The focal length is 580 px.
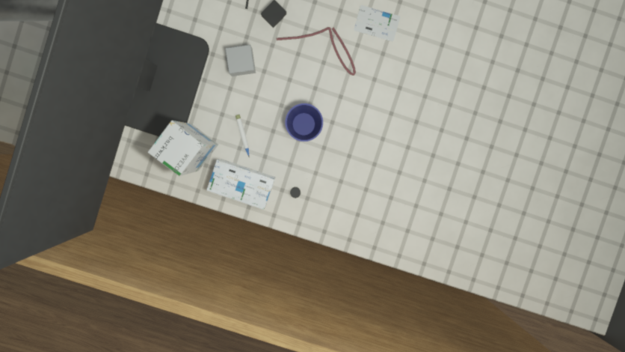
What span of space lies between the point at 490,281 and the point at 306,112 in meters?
0.53

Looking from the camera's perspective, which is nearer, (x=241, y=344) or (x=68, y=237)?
(x=68, y=237)

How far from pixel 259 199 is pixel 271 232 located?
75.7 cm

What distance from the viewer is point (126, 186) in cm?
185.9

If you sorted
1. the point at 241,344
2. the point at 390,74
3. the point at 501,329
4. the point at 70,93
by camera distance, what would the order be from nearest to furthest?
the point at 70,93 → the point at 390,74 → the point at 501,329 → the point at 241,344

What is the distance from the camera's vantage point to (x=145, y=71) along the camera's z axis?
1111 mm

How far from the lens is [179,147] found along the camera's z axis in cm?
100.5

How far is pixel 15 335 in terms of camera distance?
1.96 meters

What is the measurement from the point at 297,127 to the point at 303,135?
0.02 meters

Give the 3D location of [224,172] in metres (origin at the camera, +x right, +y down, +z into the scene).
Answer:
(-0.172, -0.007, 1.130)

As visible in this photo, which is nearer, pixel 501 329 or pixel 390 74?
pixel 390 74

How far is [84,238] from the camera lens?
3.641ft

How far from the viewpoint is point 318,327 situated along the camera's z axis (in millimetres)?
1034

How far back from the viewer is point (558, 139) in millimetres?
1223

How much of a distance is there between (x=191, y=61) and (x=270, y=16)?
18.5 centimetres

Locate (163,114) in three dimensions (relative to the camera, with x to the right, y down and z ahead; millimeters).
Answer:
(-307, -125, 1188)

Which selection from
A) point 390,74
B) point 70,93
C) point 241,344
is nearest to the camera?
point 70,93

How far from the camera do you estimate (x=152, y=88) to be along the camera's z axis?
1185 mm

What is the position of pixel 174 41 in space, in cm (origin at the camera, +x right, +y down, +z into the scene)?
(-28.2, -27.4, 118.1)

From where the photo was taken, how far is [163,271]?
1.06 metres

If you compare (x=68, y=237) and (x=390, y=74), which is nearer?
(x=68, y=237)

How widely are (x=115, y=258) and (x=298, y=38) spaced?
1.846ft

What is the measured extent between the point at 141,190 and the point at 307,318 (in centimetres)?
99.1
